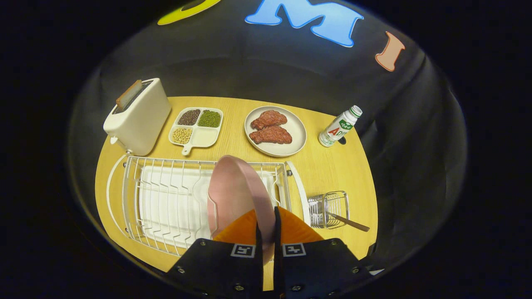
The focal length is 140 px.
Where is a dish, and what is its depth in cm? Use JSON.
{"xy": [276, 150], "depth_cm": 39.1}
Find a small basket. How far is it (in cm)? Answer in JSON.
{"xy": [318, 202], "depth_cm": 30.4}
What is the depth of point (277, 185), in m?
0.34
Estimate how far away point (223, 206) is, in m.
0.22
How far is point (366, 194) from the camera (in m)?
0.40
